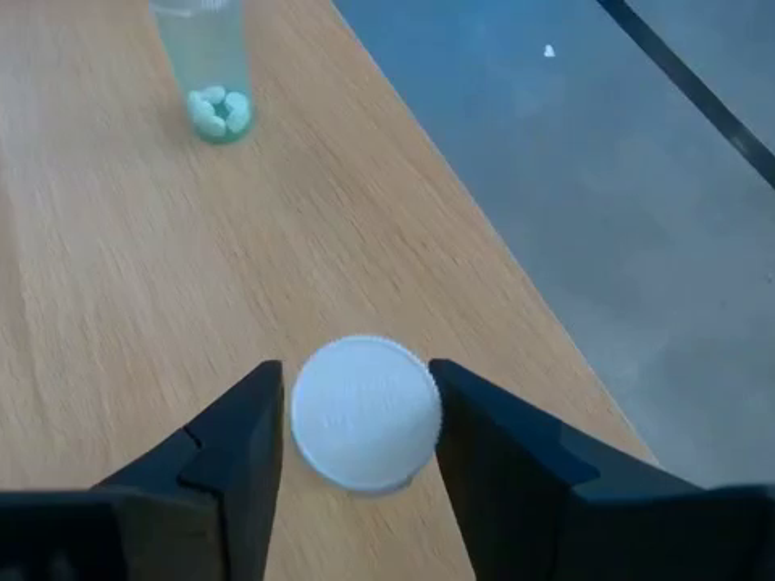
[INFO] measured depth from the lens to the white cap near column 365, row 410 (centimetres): 8.9
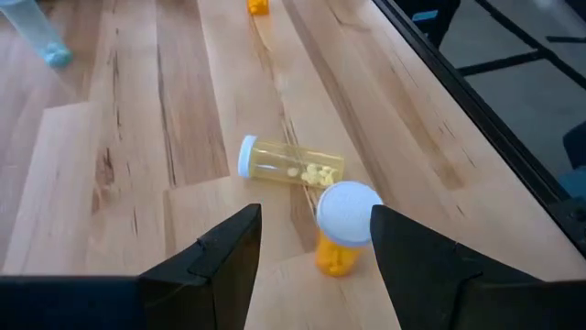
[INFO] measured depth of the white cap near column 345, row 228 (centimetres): 11.2
